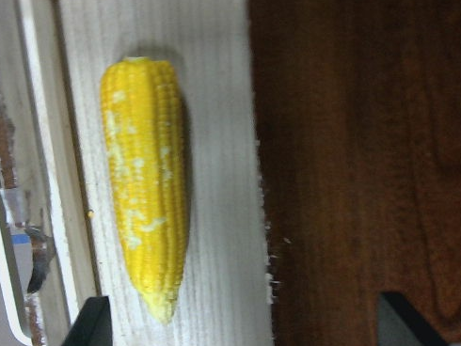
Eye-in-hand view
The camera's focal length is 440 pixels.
How far in front of the tool tip does the corn at pixel (140, 101) sit along the gripper's axis, ignoring sideways offset? (Unit: inches) Format: JSON

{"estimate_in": 4.3}

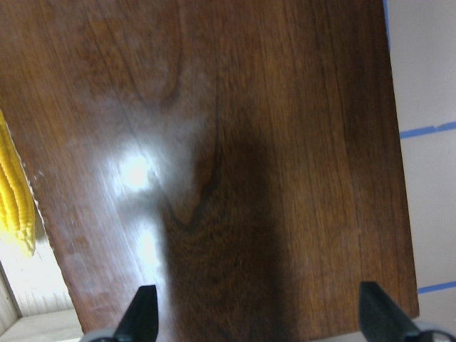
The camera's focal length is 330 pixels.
How far in front of the tool tip does the corn at pixel (16, 199) sit along the gripper's axis, ignoring sideways offset? (Unit: inches) Format: JSON

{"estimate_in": 5.2}

